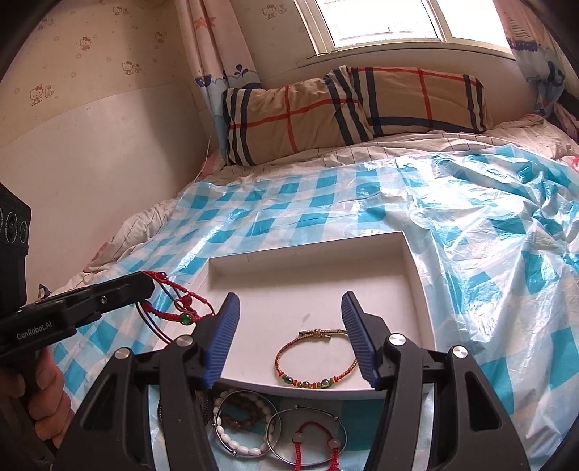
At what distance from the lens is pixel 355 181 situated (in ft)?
1.73

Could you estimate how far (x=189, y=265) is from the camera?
41.9 centimetres

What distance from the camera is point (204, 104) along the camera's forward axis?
1.07 m

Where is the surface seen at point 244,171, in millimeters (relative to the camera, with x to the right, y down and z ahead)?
(-205, -316, 934)

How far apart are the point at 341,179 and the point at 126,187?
2.873 ft

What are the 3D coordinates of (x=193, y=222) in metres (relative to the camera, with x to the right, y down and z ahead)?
(-0.290, -0.060, 0.614)

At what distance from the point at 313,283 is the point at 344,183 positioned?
349mm

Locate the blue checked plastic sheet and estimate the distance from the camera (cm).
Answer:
[470, 290], 16.5 cm

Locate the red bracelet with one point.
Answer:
(185, 315)

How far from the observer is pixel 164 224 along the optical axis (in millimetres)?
699

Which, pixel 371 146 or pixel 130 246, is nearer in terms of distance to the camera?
pixel 130 246

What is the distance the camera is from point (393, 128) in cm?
70.6

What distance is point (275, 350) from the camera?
214 mm

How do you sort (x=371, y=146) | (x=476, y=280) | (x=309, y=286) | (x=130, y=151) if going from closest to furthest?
(x=476, y=280) < (x=309, y=286) < (x=371, y=146) < (x=130, y=151)

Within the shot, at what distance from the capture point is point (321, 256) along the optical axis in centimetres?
29.2

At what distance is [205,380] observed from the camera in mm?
62

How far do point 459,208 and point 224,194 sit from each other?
2.301 feet

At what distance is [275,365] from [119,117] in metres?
1.13

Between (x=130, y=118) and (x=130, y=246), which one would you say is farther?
(x=130, y=118)
